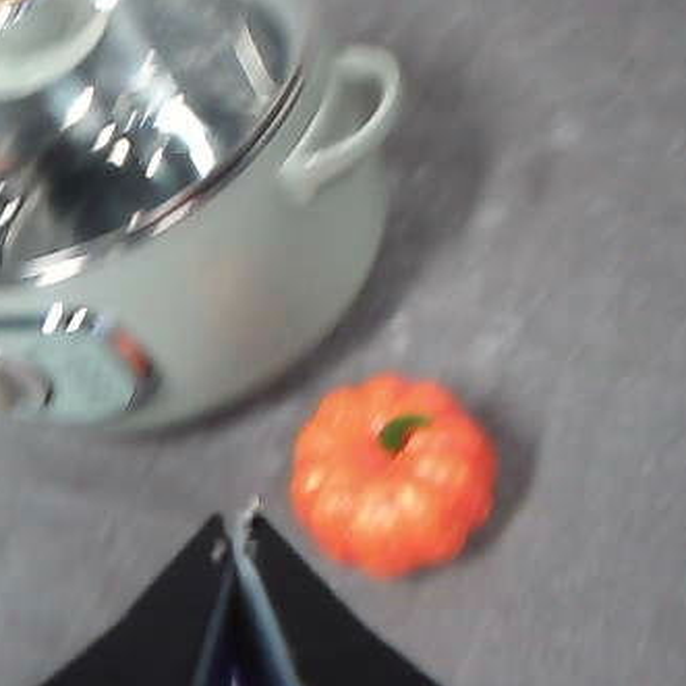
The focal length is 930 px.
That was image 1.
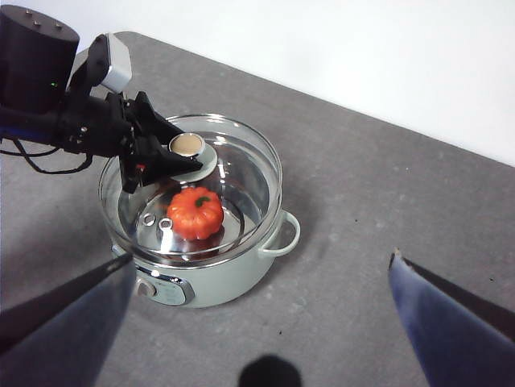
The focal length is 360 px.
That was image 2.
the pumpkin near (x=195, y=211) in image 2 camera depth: 504 millimeters
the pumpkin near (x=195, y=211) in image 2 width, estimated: 79 millimeters
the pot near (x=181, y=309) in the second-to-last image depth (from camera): 388 millimeters
